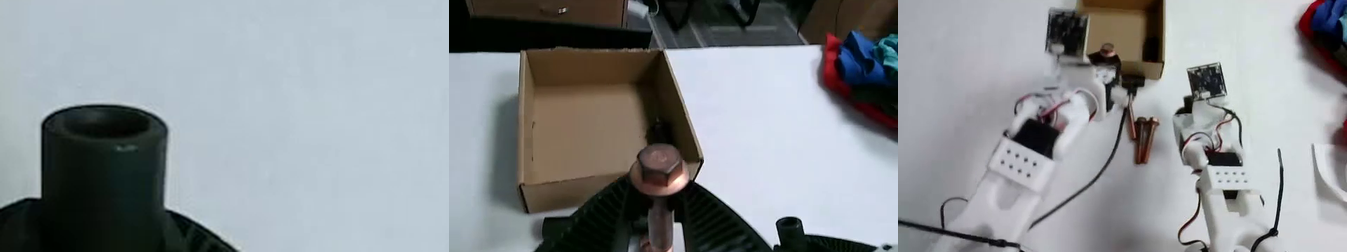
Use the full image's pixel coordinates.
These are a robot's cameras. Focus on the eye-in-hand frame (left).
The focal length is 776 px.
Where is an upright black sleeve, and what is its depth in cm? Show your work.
Position in the image: (106, 221)
Endpoints: (42, 232), (167, 236)
Span in pixels = sqrt((167 - 42)^2 + (236 - 232)^2) = 125 px
True span: about 2.1 cm
Depth = focal length * true span / span in pixels = 776 * 2.1 / 125 = 13.0 cm
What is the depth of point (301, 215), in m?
0.196
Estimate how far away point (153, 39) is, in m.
0.208
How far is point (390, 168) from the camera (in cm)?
20.4
